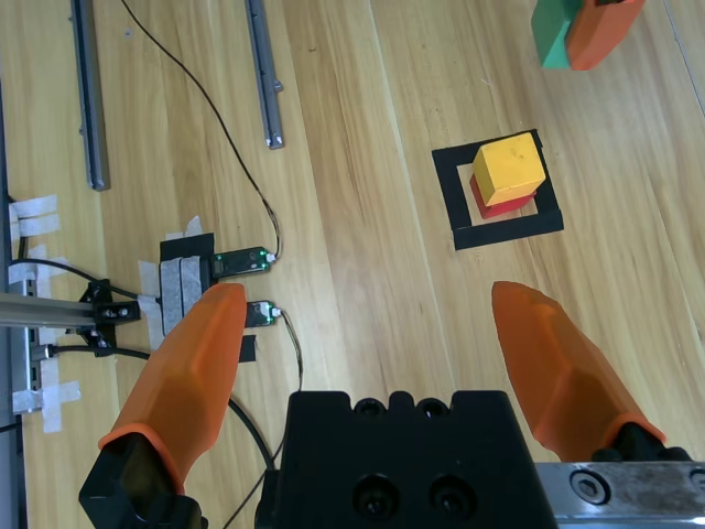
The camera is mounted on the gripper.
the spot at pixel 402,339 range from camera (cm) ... 39.7
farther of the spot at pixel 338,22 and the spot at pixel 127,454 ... spot at pixel 338,22
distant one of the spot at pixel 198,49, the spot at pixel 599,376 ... spot at pixel 198,49
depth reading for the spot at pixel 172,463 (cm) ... 8.8
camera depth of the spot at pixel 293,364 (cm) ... 40.3
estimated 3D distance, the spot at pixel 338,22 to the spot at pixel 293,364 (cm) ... 35.4
